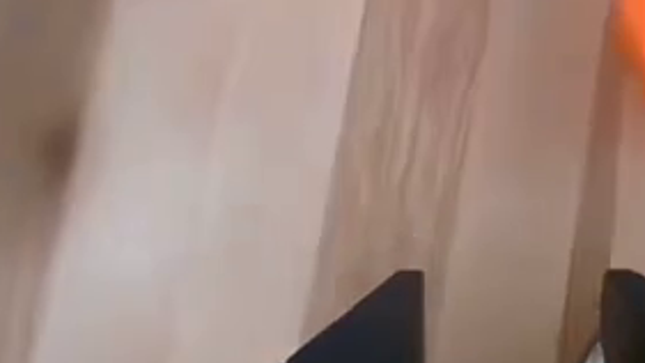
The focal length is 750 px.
lens-to-surface at column 51, row 357 distance - 10.6 in.
distance from the surface at column 134, row 122 to the surface at column 301, row 315 - 3.5 in.
range the surface at column 333, row 90 to the surface at column 389, row 196 - 1.7 in.
